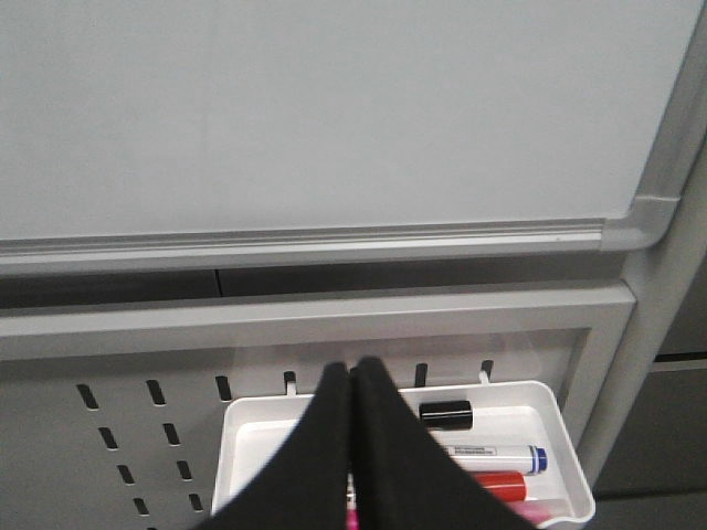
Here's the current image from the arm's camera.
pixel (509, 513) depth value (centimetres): 6
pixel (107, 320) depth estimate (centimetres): 28
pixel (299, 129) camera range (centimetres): 22
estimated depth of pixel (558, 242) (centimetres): 27
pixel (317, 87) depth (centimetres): 21
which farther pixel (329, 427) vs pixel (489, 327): pixel (489, 327)
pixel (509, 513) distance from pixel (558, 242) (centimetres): 22
